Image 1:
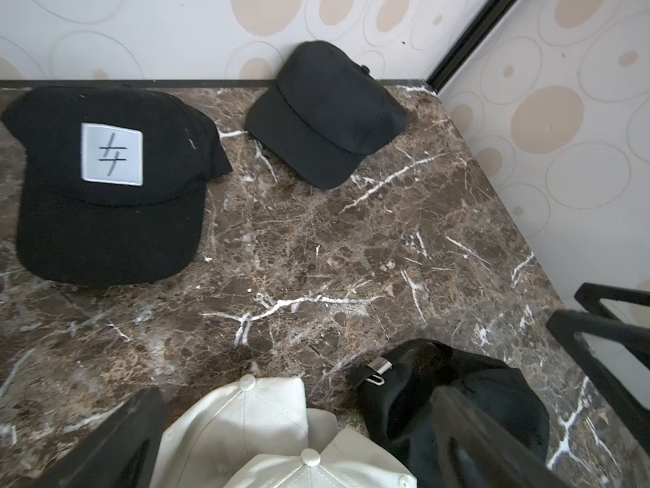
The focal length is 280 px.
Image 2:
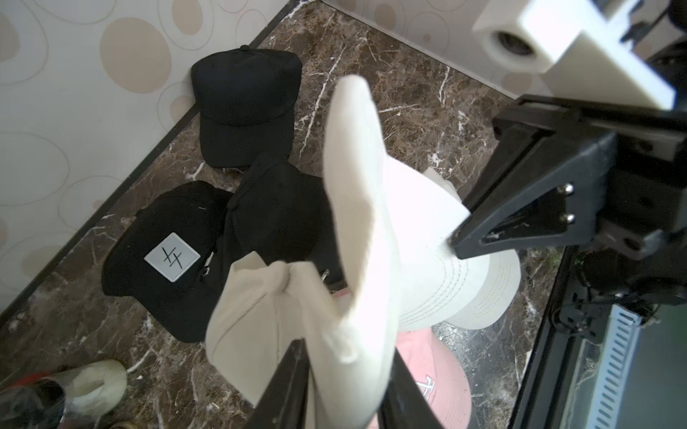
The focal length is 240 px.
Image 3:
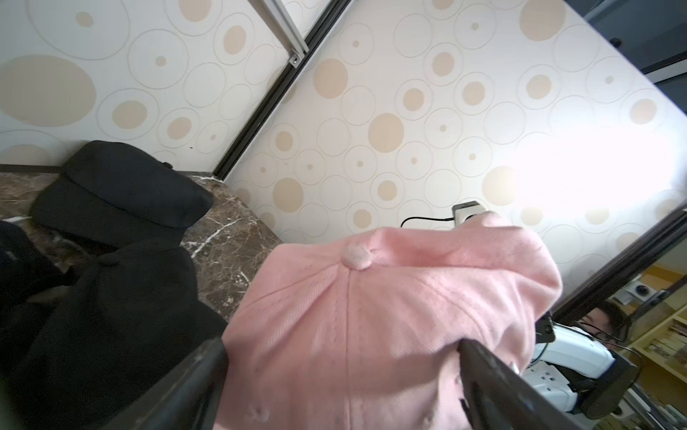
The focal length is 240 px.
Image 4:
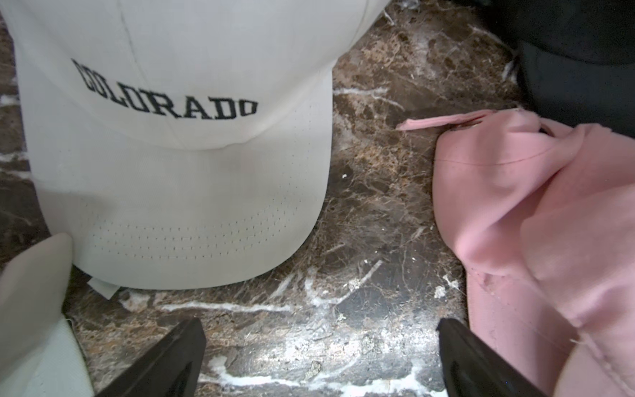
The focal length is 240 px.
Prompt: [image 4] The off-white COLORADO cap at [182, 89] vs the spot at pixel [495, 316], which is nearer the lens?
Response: the off-white COLORADO cap at [182, 89]

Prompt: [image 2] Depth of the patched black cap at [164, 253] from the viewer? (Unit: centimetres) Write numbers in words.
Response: thirty-three centimetres

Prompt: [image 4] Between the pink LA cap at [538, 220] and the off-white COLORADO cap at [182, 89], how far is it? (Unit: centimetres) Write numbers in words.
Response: seventeen centimetres

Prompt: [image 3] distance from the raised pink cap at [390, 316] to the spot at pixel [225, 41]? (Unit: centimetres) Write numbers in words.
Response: sixty-two centimetres

